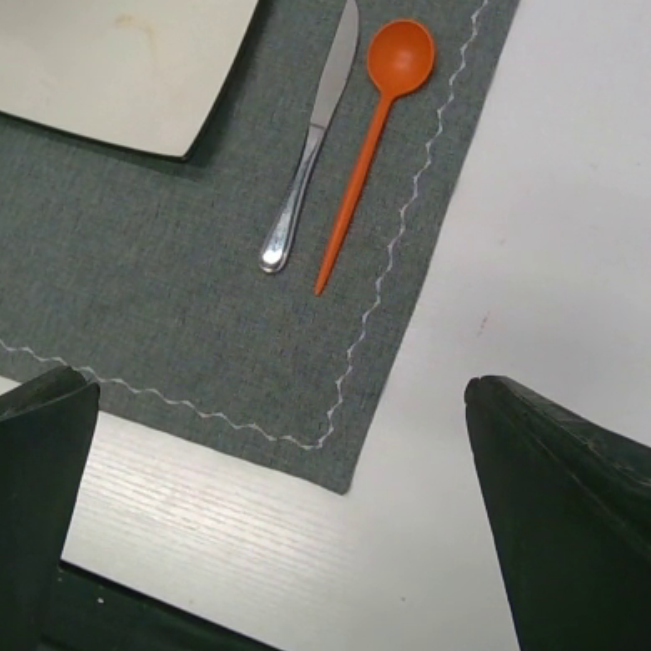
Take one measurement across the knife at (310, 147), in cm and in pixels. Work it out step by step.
Actual size ≈ 18.1 cm
Endpoints: (268, 273), (357, 7)
Size in the image = sqrt((357 - 268)^2 + (273 - 7)^2) = 280 px
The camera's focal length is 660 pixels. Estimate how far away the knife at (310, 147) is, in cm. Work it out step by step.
Distance = focal length * actual size / size in the image = 660 * 18.1 / 280 = 42.7 cm
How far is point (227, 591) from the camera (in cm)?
37.3
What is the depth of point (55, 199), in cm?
42.7
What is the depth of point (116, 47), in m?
0.430
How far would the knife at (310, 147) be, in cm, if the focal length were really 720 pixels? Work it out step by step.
Distance = focal length * actual size / size in the image = 720 * 18.1 / 280 = 46.5 cm
